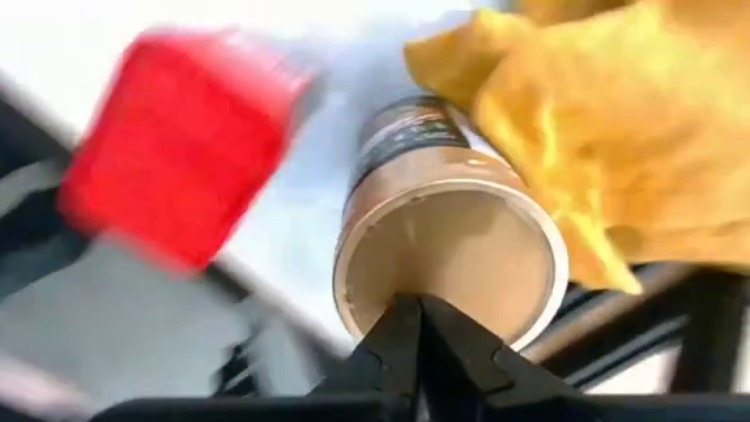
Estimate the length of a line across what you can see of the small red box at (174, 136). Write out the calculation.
Actual span ≈ 4.6 cm
Endpoints: (104, 102), (264, 181)
Span in pixels = sqrt((264 - 104)^2 + (181 - 102)^2) = 178 px
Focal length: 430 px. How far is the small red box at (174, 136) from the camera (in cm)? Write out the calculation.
Distance = focal length * actual span / span in pixels = 430 * 4.6 / 178 = 11.1 cm
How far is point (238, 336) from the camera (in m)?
0.248
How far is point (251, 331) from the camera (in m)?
0.246
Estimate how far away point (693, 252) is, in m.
0.150
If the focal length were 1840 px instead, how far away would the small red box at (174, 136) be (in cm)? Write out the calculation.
Distance = focal length * actual span / span in pixels = 1840 * 4.6 / 178 = 47.6 cm
